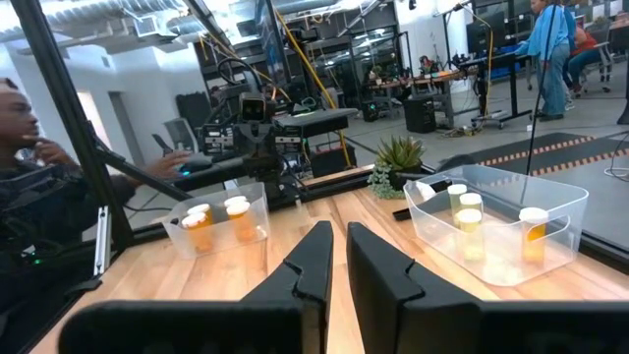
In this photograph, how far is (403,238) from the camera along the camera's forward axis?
0.51 m

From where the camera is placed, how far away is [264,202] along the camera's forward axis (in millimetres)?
636

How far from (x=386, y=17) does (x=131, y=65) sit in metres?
3.96

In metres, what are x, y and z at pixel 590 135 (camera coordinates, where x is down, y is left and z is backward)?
(-0.474, -2.973, -3.385)

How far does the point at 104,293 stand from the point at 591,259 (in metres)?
0.71

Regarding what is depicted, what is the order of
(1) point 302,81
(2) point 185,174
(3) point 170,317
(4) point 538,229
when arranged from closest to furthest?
(3) point 170,317
(4) point 538,229
(2) point 185,174
(1) point 302,81

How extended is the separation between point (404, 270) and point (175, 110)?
5.21 m

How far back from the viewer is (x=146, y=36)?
446.5 centimetres

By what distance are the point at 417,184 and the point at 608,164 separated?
122.74 inches

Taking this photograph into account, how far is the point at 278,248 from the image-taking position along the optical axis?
1.870ft

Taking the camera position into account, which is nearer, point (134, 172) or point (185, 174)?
point (134, 172)

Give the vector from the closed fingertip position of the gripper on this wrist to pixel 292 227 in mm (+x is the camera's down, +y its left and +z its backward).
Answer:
(79, 53, -535)

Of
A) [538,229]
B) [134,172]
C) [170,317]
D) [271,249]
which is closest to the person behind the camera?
[170,317]

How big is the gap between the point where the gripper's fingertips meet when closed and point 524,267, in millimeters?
341

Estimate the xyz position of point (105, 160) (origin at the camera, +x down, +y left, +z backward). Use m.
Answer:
(-0.040, 0.448, -0.682)

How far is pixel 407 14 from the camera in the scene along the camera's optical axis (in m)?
5.07

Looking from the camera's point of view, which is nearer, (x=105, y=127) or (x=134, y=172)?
(x=134, y=172)

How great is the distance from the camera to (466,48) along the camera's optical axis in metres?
4.71

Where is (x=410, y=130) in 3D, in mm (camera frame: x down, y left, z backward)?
(-835, -1652, -5420)

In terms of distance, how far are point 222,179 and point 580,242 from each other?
3.253 feet

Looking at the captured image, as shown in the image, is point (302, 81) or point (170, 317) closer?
point (170, 317)

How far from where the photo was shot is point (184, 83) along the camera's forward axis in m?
4.68

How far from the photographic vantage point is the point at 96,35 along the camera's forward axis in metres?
4.15

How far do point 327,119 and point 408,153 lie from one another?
1.928ft

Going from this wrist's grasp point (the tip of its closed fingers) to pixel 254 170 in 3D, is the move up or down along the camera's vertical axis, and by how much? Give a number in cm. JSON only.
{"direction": "up", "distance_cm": 3.9}

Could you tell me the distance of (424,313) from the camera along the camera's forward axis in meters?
0.05

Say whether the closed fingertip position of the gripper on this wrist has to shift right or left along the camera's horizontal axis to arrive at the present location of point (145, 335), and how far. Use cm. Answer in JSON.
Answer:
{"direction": "left", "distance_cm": 2.9}
